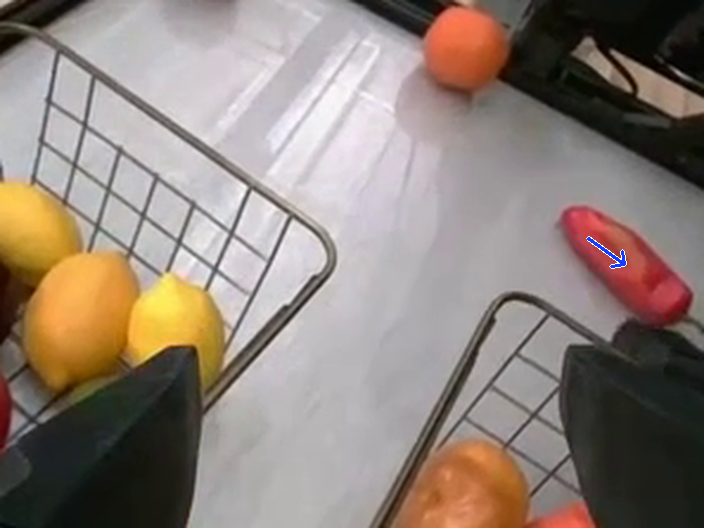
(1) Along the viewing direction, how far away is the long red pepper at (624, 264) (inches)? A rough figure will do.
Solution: 24 inches
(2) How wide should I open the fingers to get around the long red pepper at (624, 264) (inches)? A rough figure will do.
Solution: 2 inches
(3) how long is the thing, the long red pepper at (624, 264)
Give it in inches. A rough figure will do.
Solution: 5 inches
